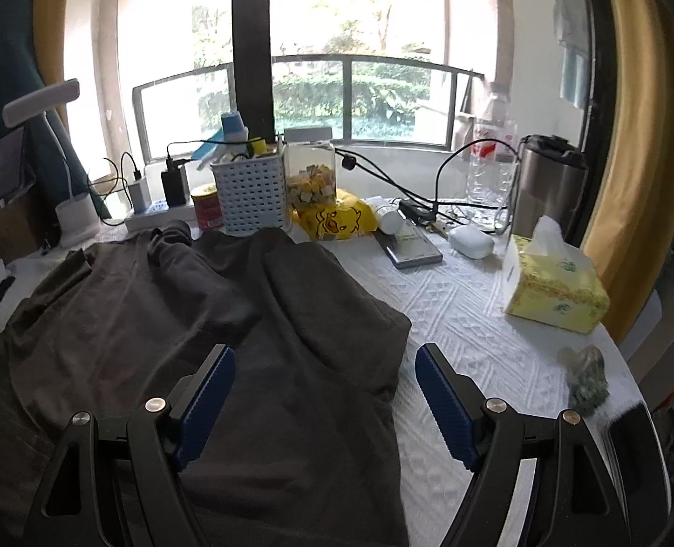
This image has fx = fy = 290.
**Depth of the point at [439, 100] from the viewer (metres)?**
1.733

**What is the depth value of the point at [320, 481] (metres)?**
0.145

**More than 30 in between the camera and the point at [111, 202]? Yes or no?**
No.

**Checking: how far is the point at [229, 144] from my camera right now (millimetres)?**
361

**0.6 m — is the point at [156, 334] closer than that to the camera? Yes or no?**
Yes.

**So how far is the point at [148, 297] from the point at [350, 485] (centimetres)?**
29.0

